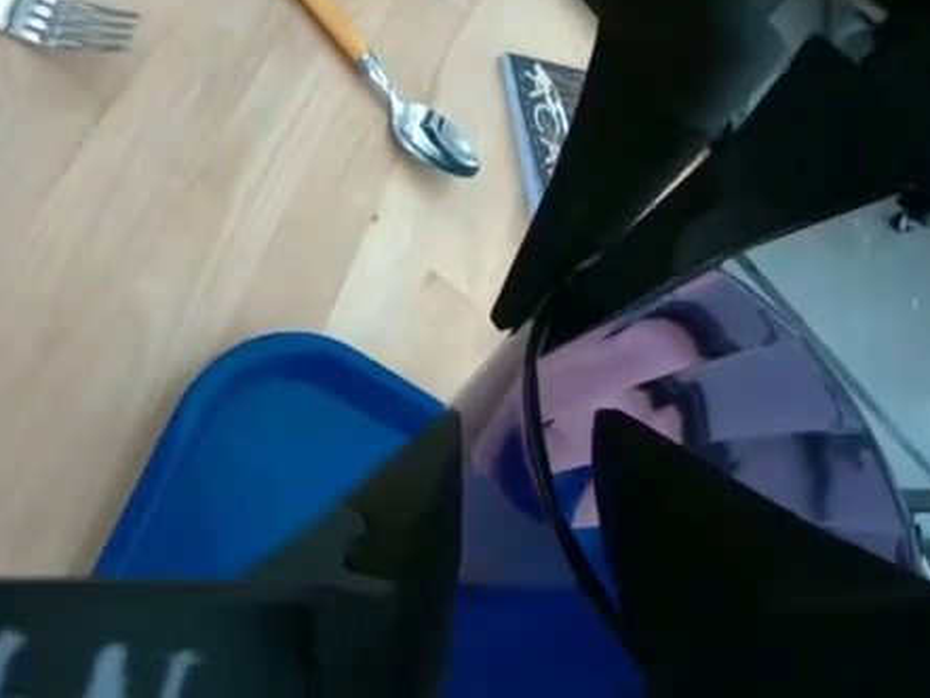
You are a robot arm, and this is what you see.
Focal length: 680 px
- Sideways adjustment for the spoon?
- 29 mm left
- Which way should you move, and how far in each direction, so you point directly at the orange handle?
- 76 mm left, then 78 mm up
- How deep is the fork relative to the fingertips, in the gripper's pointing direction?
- 229 mm
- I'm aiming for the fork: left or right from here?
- left
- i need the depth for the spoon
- 408 mm
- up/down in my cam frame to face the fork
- up
